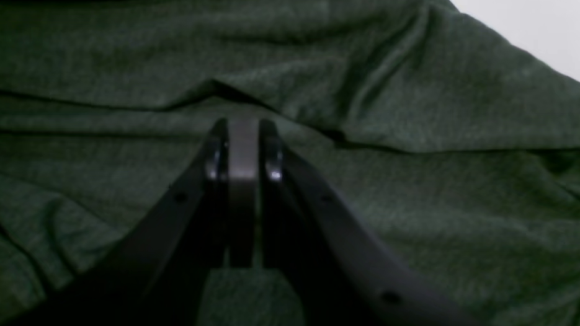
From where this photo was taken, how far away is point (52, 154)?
15.0 cm.
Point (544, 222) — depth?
16.1 cm.
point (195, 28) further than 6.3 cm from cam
Yes.
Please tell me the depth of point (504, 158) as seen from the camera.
16.3 cm.
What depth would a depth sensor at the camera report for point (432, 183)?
16.1 cm.
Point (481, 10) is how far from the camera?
16.8 cm.
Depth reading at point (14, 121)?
14.9 cm.
